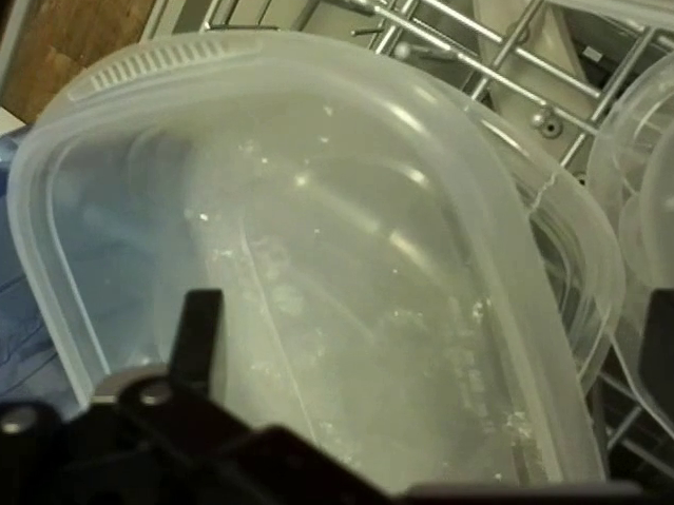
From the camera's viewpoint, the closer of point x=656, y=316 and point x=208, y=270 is point x=656, y=316.
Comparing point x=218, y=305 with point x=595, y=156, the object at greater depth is point x=595, y=156.
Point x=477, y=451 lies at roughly 10.1 in from the camera.
